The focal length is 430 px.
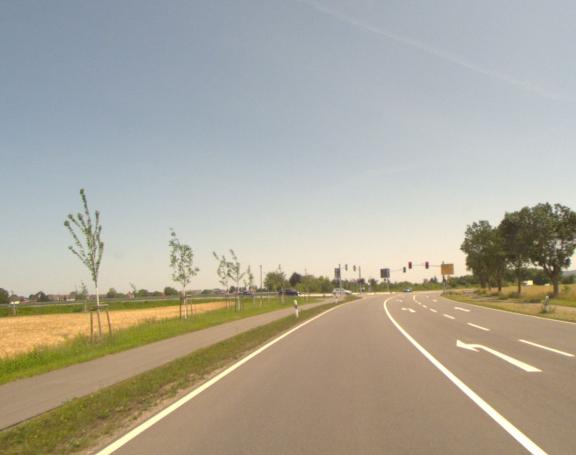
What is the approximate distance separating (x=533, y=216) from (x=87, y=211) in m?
37.0

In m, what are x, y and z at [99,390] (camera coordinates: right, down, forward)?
(-4.23, 3.71, 9.78)

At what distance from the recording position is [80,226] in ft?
59.9

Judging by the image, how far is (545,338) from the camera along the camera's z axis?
40.0 feet

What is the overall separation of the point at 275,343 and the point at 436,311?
57.9 feet

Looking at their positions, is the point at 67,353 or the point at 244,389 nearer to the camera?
the point at 244,389

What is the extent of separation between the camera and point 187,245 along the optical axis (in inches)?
1133

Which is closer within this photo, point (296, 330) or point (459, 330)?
point (459, 330)

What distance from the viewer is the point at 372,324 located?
1890 centimetres

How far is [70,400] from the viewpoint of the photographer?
8932 millimetres

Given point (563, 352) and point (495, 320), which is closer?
point (563, 352)

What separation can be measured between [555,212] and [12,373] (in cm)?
4572

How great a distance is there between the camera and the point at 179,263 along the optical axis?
28.0 m

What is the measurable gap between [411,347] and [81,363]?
1014cm

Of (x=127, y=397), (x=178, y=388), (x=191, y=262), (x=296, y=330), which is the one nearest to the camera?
(x=127, y=397)

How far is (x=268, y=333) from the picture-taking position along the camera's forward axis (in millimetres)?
16270

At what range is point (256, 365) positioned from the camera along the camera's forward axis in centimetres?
938

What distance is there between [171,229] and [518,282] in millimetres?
44341

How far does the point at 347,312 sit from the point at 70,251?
55.4ft

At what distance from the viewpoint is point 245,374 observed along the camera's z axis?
841cm

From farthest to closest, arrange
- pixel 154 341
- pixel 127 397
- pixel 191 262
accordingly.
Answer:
1. pixel 191 262
2. pixel 154 341
3. pixel 127 397

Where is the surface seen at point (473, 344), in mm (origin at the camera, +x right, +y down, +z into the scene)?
(5400, 3365, 11692)

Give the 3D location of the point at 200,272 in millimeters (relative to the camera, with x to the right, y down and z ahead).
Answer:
(-5567, 3044, 28682)
